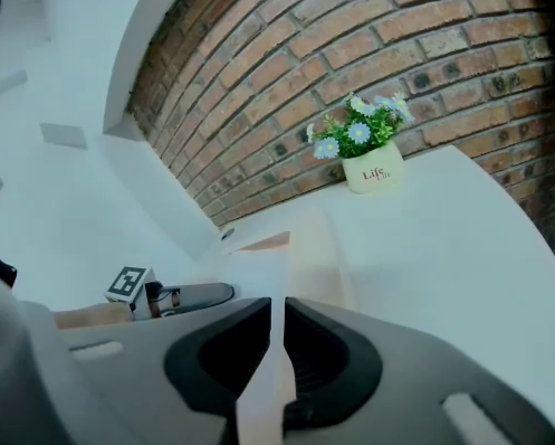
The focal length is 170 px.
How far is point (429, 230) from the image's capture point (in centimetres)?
17.3

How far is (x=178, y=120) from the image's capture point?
47.5cm

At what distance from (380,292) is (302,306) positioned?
0.418 ft

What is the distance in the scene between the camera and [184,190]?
707 millimetres

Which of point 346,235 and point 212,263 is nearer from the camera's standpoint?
point 346,235

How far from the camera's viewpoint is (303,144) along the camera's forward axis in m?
0.40

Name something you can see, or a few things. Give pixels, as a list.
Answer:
- thin sheet [259,413]

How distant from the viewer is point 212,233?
77.9 cm

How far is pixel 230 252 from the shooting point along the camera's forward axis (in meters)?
0.36

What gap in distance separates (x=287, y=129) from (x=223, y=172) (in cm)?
27.6

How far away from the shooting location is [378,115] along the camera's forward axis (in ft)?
0.71

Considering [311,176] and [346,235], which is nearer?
[346,235]

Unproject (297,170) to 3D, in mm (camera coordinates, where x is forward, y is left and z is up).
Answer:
(448, -55, 142)

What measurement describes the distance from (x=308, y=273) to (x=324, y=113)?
34.2 cm

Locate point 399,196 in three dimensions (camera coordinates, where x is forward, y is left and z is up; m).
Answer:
(0.250, -0.209, 0.044)

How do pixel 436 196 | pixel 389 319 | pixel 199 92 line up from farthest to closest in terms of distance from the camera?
pixel 199 92, pixel 436 196, pixel 389 319

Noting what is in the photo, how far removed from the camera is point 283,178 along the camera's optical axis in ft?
1.58

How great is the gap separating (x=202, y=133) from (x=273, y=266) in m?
0.47
